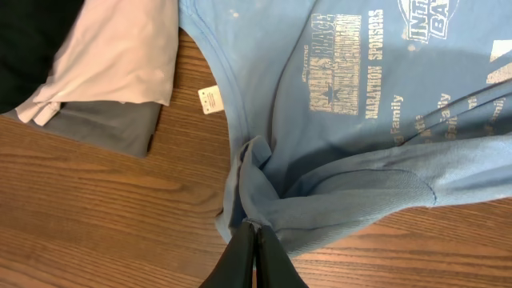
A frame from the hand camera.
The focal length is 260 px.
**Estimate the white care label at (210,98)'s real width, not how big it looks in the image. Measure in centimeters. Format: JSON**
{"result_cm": 2.3}

